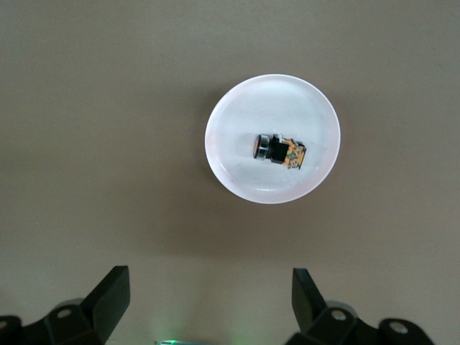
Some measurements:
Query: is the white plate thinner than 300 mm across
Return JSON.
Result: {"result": true}
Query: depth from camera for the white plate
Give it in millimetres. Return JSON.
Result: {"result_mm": 376}
